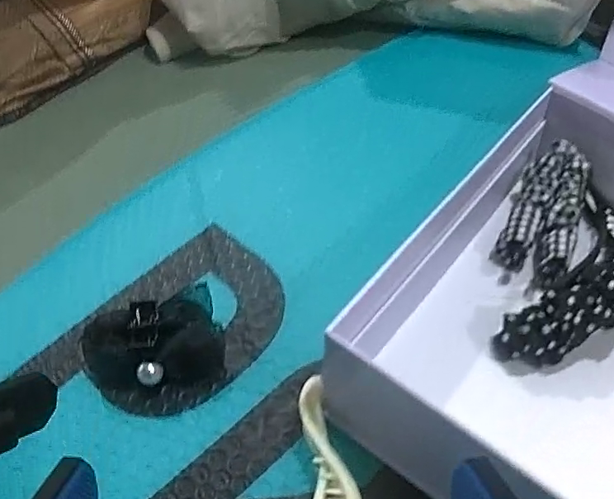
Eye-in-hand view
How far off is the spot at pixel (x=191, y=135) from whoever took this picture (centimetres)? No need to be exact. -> 35 centimetres
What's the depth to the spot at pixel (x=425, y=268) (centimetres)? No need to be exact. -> 21 centimetres
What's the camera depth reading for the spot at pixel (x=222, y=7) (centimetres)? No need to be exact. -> 39 centimetres
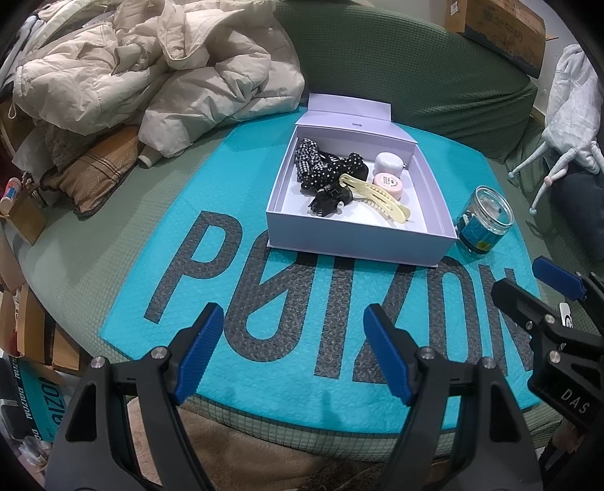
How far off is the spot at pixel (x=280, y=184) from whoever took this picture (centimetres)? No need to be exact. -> 29 centimetres
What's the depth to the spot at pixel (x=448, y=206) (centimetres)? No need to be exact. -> 34 centimetres
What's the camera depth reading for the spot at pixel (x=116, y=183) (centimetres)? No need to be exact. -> 38 centimetres
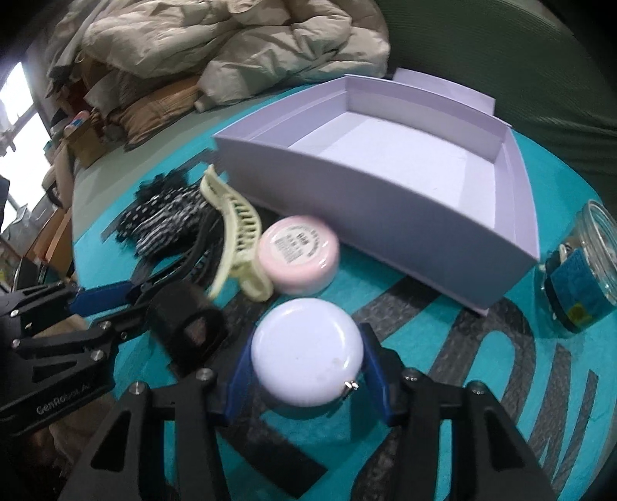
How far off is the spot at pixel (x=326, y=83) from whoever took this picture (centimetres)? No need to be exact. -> 22 centimetres
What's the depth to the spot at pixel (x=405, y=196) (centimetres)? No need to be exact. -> 10 centimetres
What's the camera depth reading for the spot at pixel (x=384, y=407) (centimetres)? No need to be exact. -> 7 centimetres
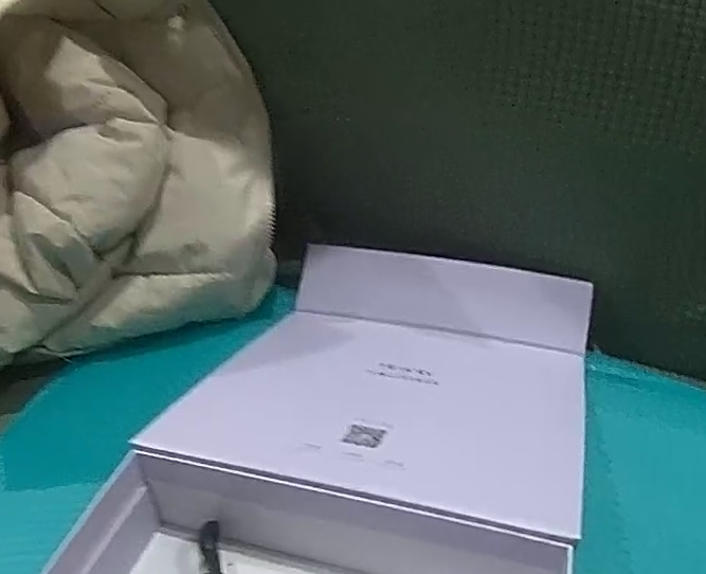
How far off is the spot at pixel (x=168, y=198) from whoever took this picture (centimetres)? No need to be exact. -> 49 centimetres
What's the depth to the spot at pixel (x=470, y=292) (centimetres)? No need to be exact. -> 49 centimetres
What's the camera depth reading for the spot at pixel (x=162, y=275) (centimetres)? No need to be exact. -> 48 centimetres
